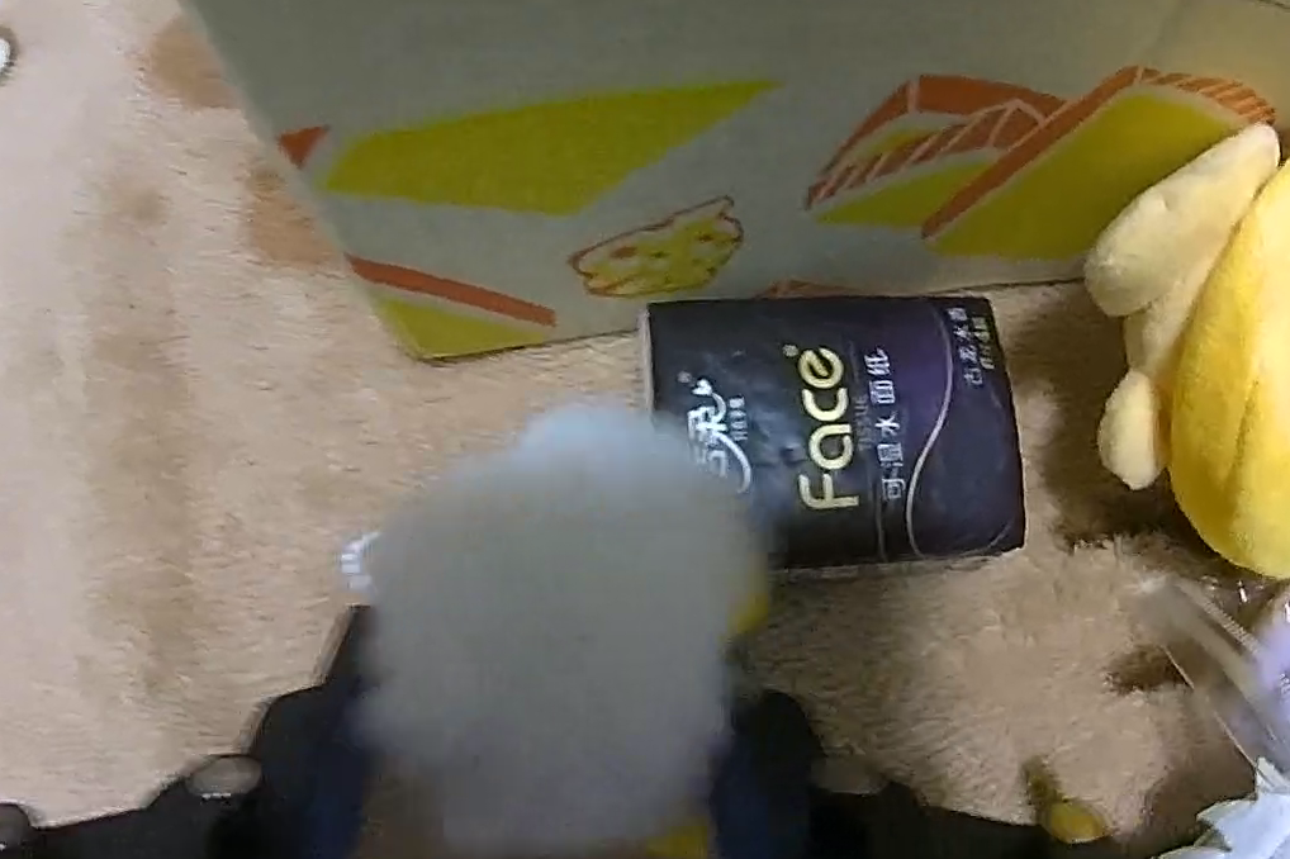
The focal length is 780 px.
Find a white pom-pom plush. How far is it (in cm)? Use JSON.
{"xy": [561, 592], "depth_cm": 10.0}
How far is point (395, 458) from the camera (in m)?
0.145
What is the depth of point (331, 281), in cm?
15.8
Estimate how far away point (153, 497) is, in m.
0.147
